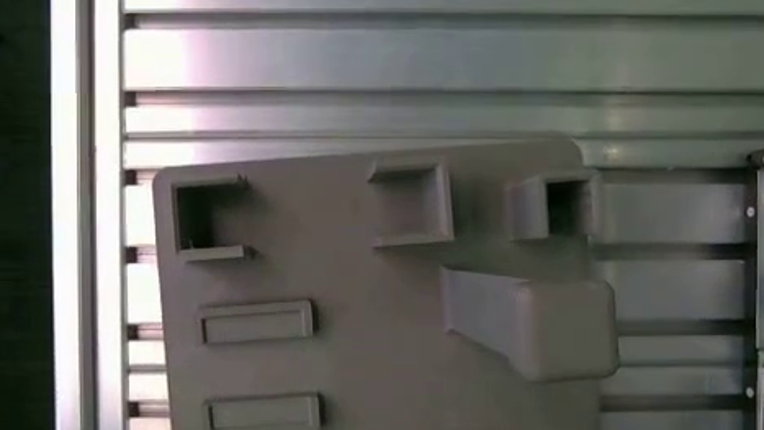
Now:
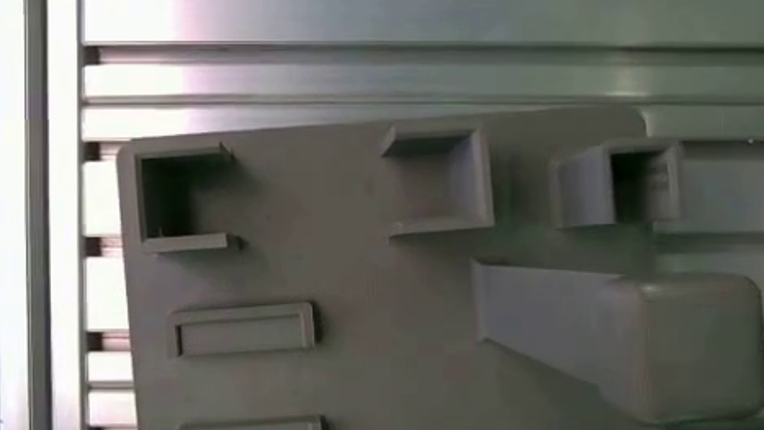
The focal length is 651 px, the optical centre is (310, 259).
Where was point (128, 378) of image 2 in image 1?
[161, 362]
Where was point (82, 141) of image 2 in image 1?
[123, 169]
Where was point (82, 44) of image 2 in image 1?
[123, 90]
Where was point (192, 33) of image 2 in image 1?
[214, 80]
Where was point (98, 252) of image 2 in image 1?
[135, 259]
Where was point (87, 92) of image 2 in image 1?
[127, 129]
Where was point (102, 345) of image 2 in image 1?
[138, 335]
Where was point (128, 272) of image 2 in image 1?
[161, 275]
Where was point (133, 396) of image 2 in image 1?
[165, 377]
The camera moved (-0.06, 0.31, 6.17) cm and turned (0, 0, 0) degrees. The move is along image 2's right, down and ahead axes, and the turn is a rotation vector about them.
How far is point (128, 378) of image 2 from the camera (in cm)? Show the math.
Same point in image 1: (161, 362)
Lens distortion: small
Corrected for the turn = (161, 362) rotated by (0, 0, 0) degrees = (161, 362)
Parallax in x = 161 - 128 = 33 px
Pixels from centre = 161 - 310 = -149 px
Depth = (focal length × move right - pixels from centre × move ahead) / parallax = (651 × (-0.06) - (-149) × 6.17) / 33 = (-39.06 - (-919.33)) / 33 = 880.27 / 33 = 26.7 cm
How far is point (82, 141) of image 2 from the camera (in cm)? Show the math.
Same point in image 1: (123, 169)
Lens distortion: small
Corrected for the turn = (123, 169) rotated by (0, 0, 0) degrees = (123, 169)
Parallax in x = 123 - 82 = 41 px
Pixels from centre = 123 - 310 = -187 px
Depth = (focal length × move right - pixels from centre × move ahead) / parallax = (651 × (-0.06) - (-187) × 6.17) / 41 = (-39.06 - (-1153.79)) / 41 = 1114.73 / 41 = 27.2 cm
